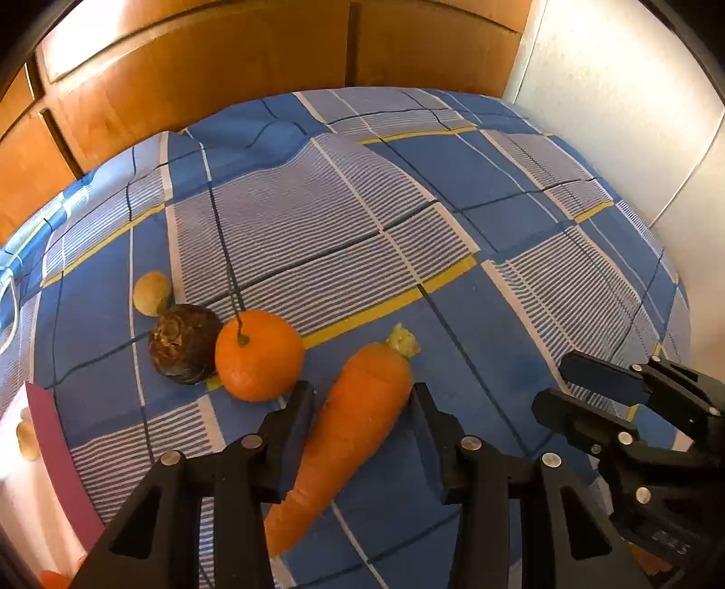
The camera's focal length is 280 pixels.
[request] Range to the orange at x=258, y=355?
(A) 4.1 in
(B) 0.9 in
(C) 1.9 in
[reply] A
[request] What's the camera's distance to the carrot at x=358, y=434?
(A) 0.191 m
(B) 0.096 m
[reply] B
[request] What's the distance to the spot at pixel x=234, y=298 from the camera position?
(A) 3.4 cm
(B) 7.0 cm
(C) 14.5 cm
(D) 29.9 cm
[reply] C
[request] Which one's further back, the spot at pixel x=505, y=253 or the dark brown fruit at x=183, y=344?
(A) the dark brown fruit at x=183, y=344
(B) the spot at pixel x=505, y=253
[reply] B
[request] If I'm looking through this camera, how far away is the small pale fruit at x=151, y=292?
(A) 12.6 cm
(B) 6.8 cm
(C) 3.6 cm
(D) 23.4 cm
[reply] A
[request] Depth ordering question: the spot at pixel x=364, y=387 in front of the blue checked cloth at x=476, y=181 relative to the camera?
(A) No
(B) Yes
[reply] B
